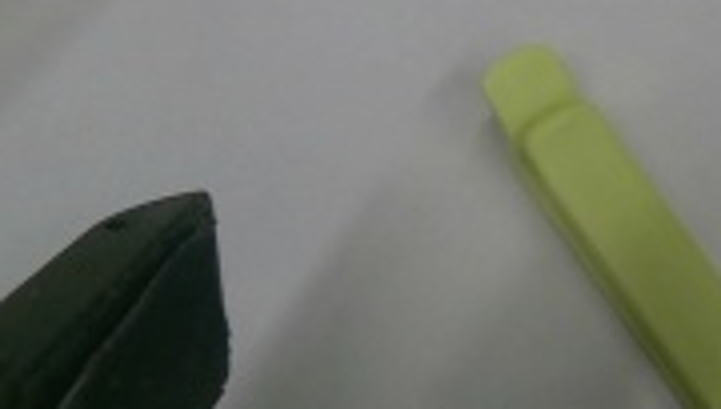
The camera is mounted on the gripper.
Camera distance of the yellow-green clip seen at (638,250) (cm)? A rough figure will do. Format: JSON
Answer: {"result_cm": 12}
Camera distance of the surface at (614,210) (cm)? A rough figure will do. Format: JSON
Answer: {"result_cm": 12}
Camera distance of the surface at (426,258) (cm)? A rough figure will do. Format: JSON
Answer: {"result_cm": 13}
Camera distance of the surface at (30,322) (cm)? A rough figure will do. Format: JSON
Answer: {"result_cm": 7}
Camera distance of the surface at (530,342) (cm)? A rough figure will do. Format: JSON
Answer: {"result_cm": 13}
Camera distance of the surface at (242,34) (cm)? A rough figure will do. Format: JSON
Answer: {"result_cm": 14}
